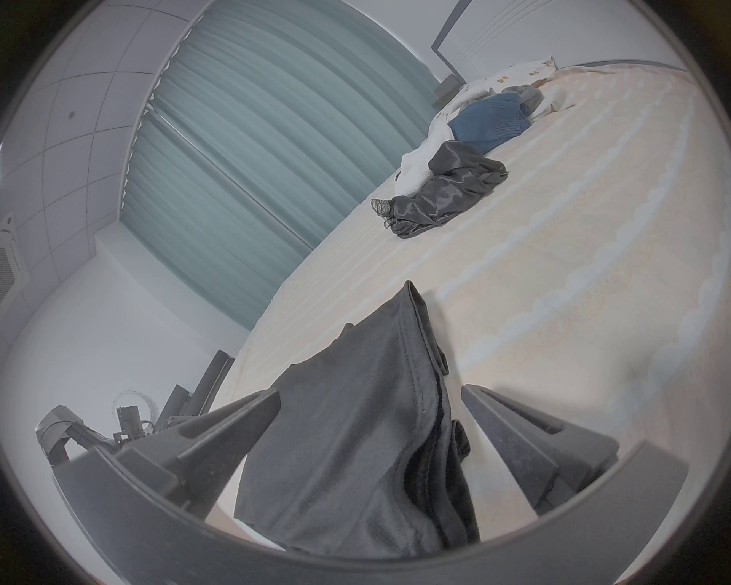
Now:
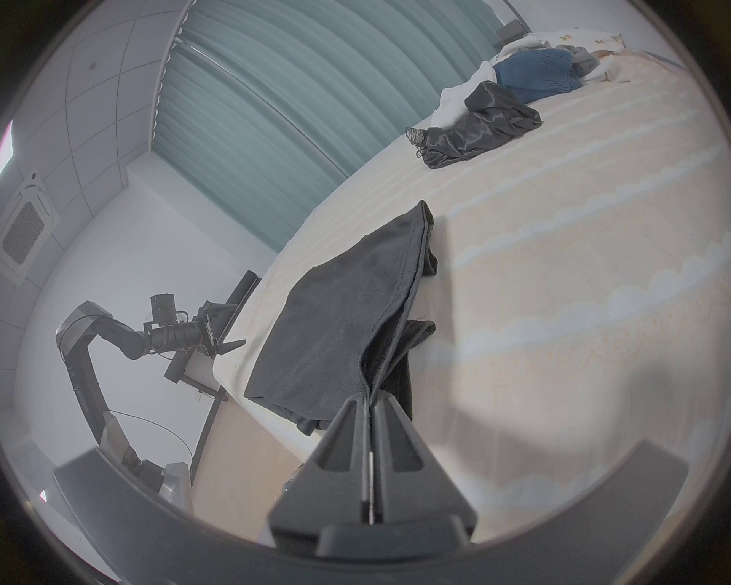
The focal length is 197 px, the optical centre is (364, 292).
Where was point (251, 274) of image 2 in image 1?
[222, 354]
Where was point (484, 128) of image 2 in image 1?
[454, 190]
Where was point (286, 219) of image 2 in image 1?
[255, 295]
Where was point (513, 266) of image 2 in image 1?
[542, 357]
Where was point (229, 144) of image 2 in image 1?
[194, 220]
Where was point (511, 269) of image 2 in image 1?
[542, 360]
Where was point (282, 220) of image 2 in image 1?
[251, 296]
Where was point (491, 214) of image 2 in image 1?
[493, 290]
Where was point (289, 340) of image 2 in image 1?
[280, 462]
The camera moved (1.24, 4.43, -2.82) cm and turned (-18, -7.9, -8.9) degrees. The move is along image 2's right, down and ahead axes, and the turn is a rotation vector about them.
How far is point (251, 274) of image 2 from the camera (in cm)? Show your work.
Same point in image 1: (222, 354)
Lens distortion: too large to triangulate
Depth ~ 239.4 cm
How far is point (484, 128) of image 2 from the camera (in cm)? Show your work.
Same point in image 1: (454, 190)
Lens distortion: too large to triangulate
Depth ~ 19.4 cm
